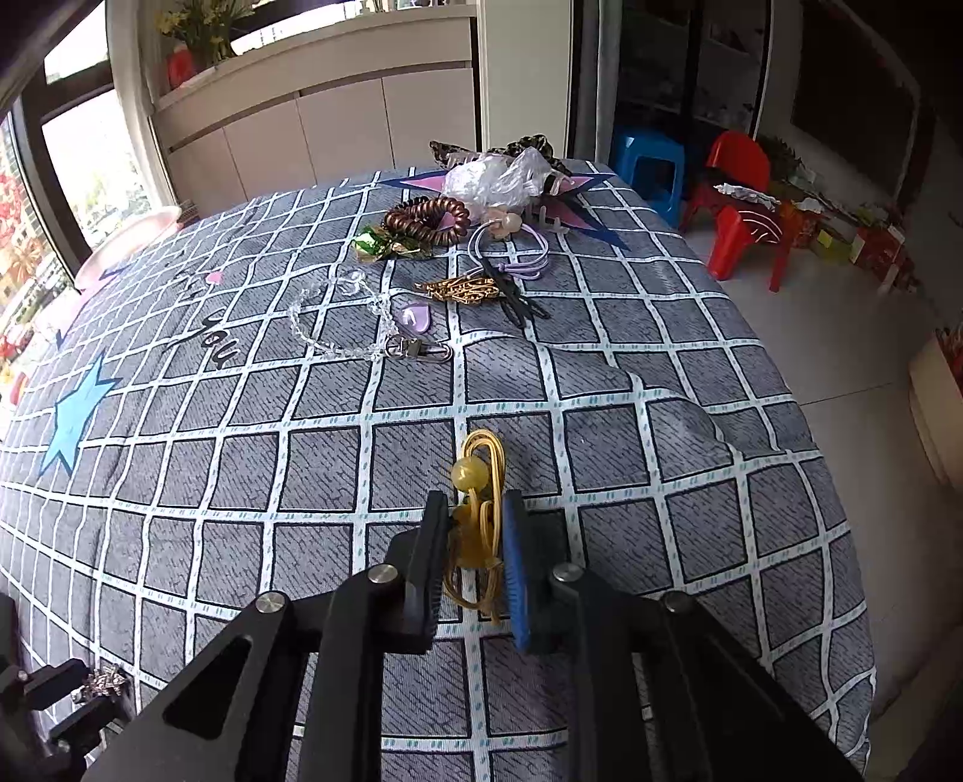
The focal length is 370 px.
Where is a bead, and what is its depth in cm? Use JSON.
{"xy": [469, 473], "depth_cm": 12.8}
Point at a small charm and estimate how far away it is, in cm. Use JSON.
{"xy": [416, 316], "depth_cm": 18.9}
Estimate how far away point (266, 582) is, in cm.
11.7
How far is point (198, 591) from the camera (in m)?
0.112
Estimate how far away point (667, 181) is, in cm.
107.6
